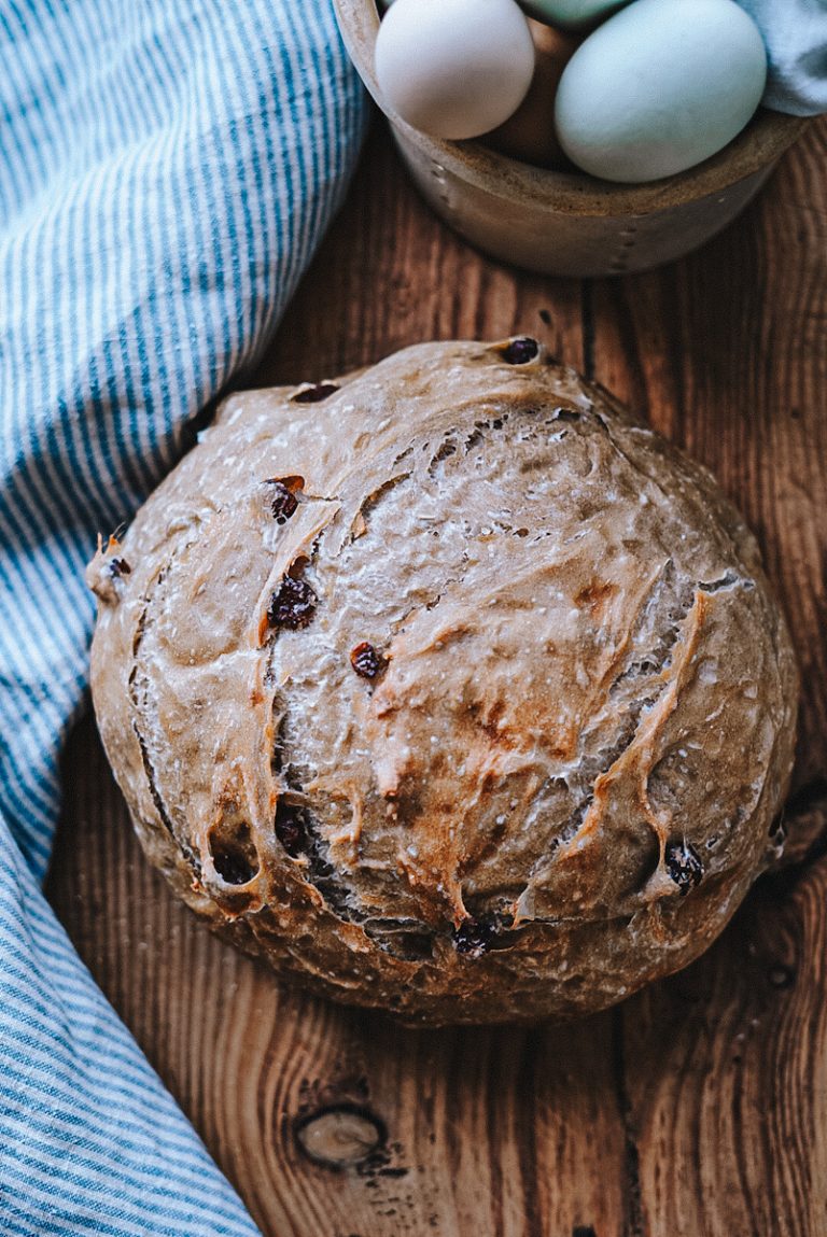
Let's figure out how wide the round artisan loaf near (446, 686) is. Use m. 0.197 m
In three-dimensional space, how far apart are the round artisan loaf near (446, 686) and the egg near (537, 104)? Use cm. 17.3 cm
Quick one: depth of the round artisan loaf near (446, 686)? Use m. 0.481 m
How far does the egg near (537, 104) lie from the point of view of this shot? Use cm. 48.8 cm
